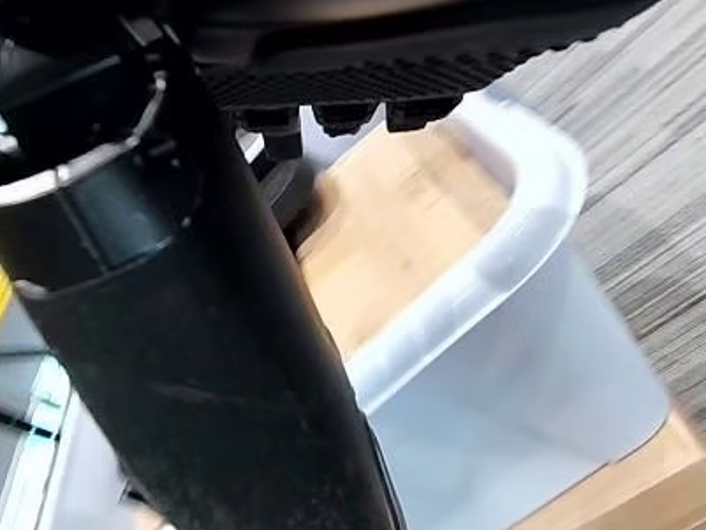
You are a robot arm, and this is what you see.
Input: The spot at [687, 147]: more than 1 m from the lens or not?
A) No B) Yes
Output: A) No
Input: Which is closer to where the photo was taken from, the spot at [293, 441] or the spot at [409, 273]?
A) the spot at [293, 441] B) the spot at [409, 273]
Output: A) the spot at [293, 441]
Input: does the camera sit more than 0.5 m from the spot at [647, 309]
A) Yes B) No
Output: A) Yes
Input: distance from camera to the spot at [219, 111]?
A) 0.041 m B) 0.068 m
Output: B) 0.068 m
